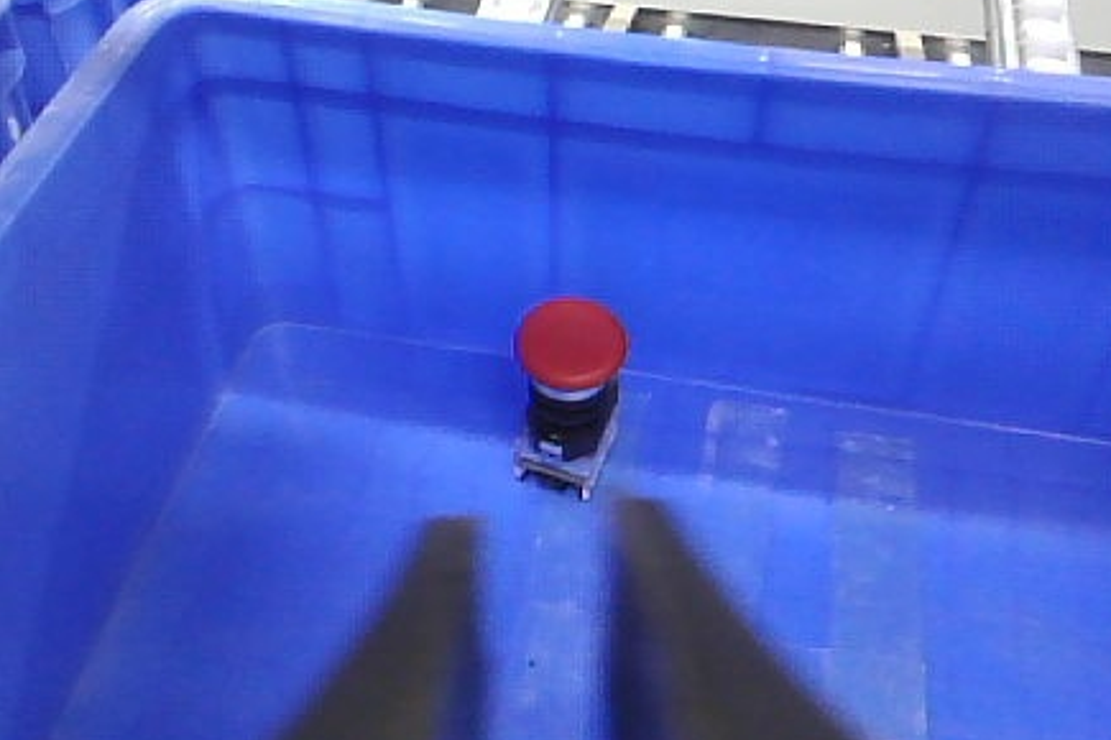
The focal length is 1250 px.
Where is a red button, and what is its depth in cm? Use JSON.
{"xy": [570, 338], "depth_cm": 42.9}
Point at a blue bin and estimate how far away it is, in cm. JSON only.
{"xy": [984, 381], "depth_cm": 47.2}
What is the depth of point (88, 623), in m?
0.424
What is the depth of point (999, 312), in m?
0.447
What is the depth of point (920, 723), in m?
0.412
